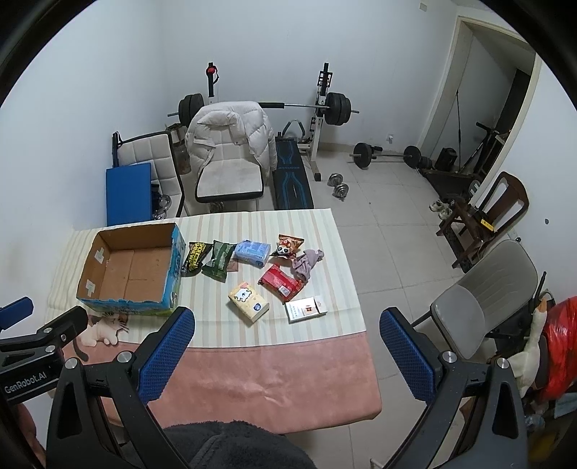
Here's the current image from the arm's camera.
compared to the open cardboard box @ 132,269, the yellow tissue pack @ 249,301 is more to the right in this shot.
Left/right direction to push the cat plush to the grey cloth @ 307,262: right.
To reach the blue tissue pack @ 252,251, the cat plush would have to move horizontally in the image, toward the right.
